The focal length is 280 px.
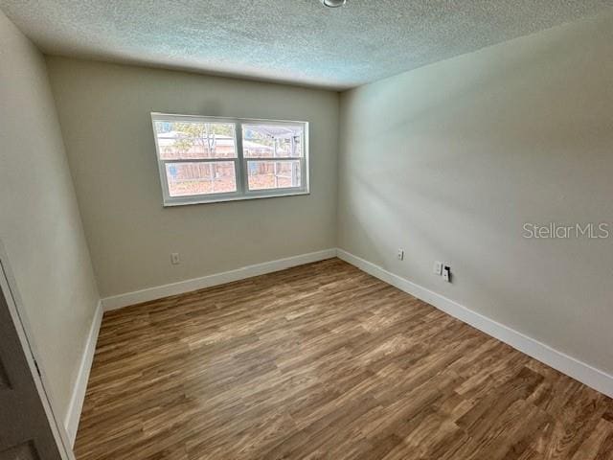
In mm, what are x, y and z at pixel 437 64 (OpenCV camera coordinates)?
(1136, -1436, 2406)

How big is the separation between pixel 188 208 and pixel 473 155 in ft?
8.99

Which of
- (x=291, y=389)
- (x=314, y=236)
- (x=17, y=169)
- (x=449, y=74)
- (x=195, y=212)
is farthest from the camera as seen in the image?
(x=314, y=236)

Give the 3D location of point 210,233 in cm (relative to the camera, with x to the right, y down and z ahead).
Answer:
(-109, 4, 313)

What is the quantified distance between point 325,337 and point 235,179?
198cm

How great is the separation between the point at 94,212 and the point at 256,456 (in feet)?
7.94

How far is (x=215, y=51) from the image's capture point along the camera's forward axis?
2.11 metres

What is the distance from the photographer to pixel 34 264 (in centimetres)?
142

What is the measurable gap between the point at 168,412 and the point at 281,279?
1.89m

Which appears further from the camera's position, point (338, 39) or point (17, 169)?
point (338, 39)

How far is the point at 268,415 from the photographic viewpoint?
1.64m

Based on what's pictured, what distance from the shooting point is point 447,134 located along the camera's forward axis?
243 centimetres

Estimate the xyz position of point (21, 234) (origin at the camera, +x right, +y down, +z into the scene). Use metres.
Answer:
(-1.38, 0.02, 1.34)

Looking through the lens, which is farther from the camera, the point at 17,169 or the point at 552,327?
the point at 552,327

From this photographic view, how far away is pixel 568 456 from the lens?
4.62 ft

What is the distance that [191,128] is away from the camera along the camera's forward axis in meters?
2.87

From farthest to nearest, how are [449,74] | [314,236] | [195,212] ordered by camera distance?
[314,236], [195,212], [449,74]

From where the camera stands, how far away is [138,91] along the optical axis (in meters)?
2.50

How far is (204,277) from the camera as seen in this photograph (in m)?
3.19

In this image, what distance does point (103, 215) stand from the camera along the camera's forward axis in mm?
2582

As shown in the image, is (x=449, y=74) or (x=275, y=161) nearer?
(x=449, y=74)

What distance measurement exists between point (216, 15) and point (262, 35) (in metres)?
0.34

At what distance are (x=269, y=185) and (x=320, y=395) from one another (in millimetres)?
2404
